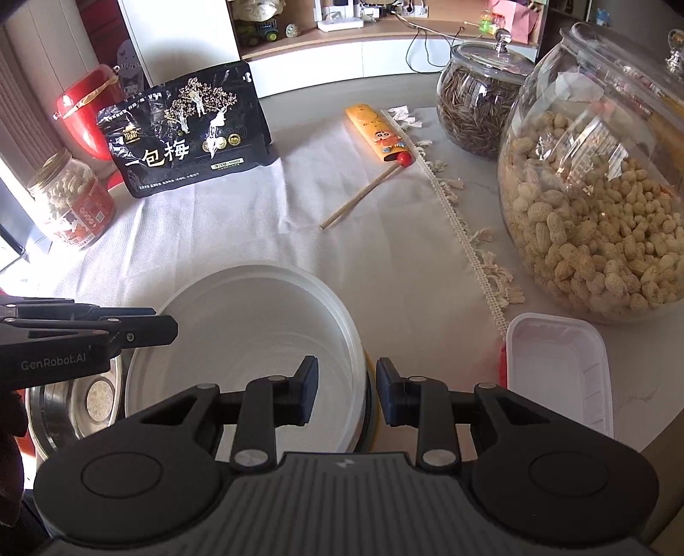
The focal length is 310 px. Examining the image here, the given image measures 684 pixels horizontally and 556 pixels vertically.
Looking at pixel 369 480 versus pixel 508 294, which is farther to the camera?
pixel 508 294

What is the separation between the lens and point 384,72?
4.607 ft

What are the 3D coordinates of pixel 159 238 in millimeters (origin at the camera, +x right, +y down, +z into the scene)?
(-254, -68, 378)

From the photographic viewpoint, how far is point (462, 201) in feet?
1.21

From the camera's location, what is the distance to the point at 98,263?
368mm

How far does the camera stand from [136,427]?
0.06m

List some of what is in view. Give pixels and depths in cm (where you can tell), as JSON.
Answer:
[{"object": "chopstick", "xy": [361, 196], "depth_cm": 37.4}, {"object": "clear plastic tray", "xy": [560, 377]}, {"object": "steel bowl", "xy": [81, 402]}]

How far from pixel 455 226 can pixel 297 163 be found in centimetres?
23.5

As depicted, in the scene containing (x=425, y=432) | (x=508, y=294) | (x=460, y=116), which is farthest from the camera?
(x=460, y=116)

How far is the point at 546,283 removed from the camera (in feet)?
0.89

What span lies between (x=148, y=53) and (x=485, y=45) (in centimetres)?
145.7

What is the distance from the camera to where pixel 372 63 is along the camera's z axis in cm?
134.1

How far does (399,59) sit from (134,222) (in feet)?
5.13

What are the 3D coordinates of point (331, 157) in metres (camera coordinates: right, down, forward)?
(-0.020, -0.185, 0.426)

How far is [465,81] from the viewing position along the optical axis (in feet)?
1.13

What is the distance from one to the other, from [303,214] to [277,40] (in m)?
1.47

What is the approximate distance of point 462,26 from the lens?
1.31m

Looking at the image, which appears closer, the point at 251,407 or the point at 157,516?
the point at 157,516
